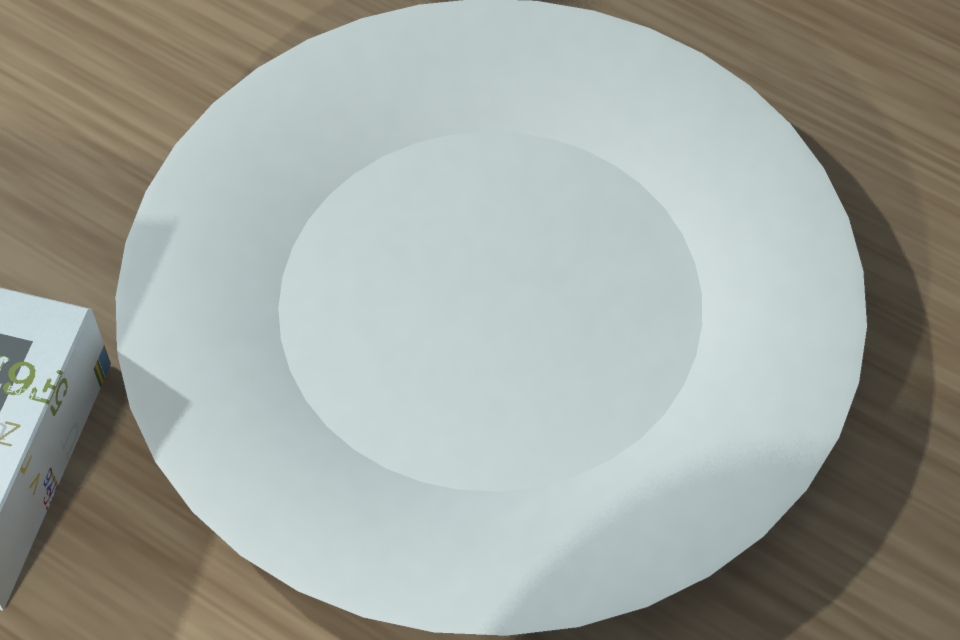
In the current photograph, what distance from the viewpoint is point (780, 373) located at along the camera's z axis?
0.575 m

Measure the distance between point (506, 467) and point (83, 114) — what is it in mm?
202

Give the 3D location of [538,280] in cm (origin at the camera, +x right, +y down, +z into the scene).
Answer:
(1.9, -1.3, 60.2)

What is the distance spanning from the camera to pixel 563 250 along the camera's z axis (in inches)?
23.95

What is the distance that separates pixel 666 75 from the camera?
2.084 ft

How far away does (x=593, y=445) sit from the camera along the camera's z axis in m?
0.571

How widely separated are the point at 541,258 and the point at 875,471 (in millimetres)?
127

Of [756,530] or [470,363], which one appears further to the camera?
[470,363]

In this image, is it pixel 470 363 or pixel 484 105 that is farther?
pixel 484 105

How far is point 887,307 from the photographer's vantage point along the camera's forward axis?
60.0cm

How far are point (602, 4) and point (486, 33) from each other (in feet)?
0.164

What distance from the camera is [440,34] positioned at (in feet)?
2.117

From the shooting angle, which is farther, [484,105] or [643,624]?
[484,105]

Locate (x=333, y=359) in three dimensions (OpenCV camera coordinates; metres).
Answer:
(-0.046, 0.013, 0.587)

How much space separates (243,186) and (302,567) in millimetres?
141

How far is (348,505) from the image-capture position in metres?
0.554

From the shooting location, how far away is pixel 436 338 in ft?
1.939
